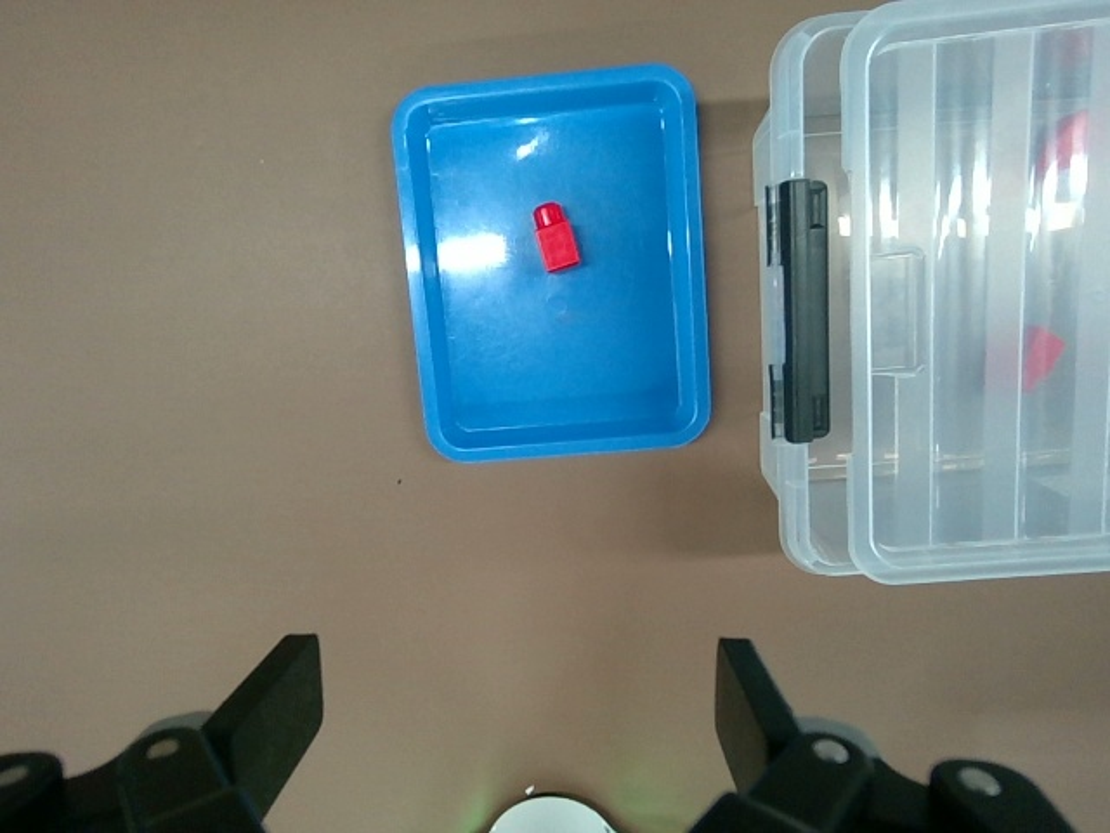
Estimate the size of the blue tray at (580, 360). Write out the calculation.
Real size ≈ 32.8 cm
Edges: (539, 77), (573, 452)
Apparent size = sqrt((573 - 539)^2 + (452 - 77)^2) = 377 px
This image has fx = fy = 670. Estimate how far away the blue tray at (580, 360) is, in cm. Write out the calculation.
Depth = focal length * real size / apparent size = 670 * 32.8 / 377 = 58.3 cm
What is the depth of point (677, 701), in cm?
69.7
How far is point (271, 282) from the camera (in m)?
0.631
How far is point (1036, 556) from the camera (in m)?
0.475
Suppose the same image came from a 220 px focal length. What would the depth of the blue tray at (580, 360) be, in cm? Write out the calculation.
Depth = focal length * real size / apparent size = 220 * 32.8 / 377 = 19.1 cm
